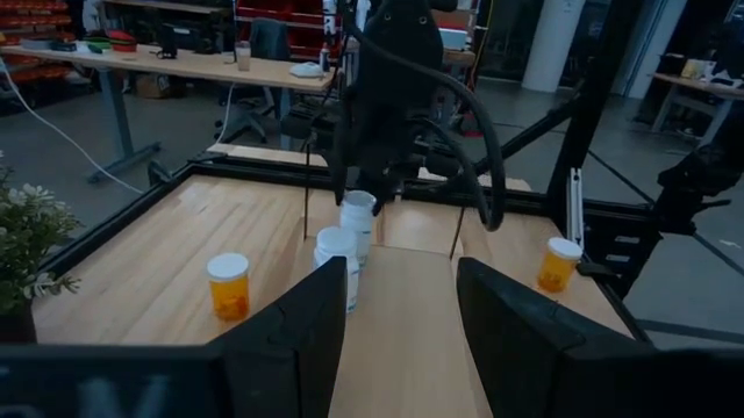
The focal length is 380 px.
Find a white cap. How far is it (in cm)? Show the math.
Position in the image: (228, 265)
Edge pixels: (207, 267), (248, 267)
Size in pixels = 248 - 207 = 41 px
Physical size ≈ 4.3 cm
Distance from the camera = focal length × physical size / size in pixels = 380 × 4.3 / 41 = 39.9 cm
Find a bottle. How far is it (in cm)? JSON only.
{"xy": [334, 242], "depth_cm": 36.9}
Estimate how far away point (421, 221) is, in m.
0.691
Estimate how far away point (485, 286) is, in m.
0.086
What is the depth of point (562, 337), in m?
0.063
